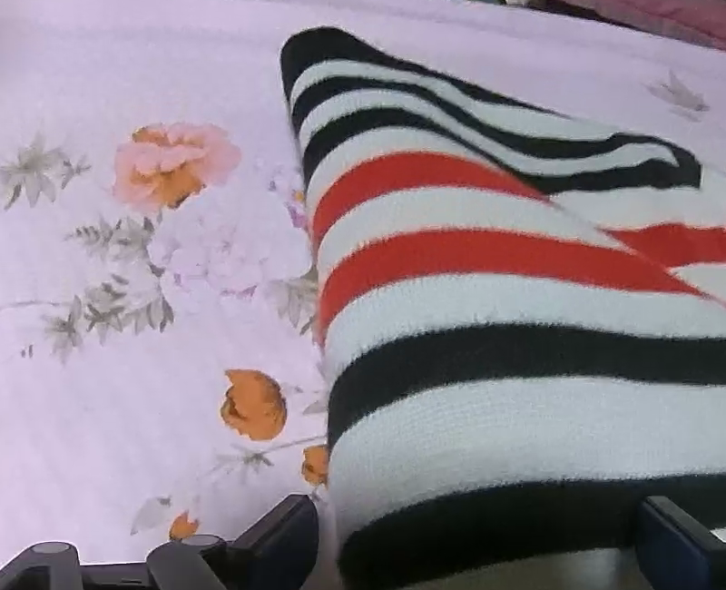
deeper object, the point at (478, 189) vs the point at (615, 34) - the point at (615, 34)
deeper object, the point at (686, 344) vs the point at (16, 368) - the point at (16, 368)
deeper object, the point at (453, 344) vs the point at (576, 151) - the point at (576, 151)
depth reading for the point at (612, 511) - 13.1 centimetres
